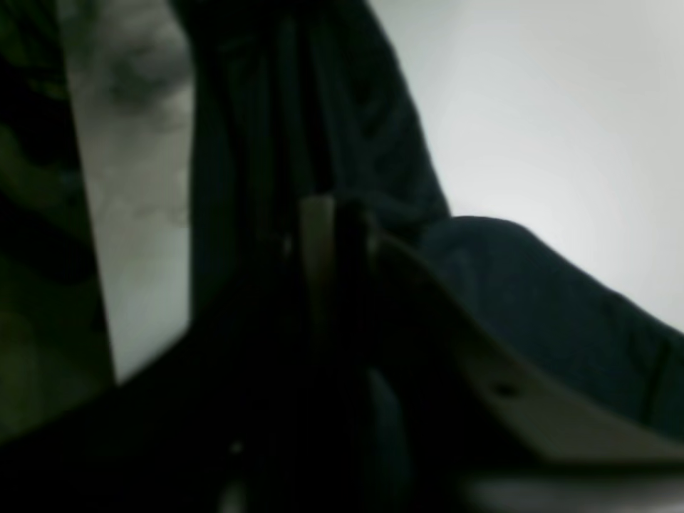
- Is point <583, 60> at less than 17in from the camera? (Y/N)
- Y
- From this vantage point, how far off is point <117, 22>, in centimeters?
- 22cm
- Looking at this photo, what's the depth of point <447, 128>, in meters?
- 0.22m
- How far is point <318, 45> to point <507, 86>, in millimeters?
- 113mm
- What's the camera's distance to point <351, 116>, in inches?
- 8in
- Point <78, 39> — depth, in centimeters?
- 22cm
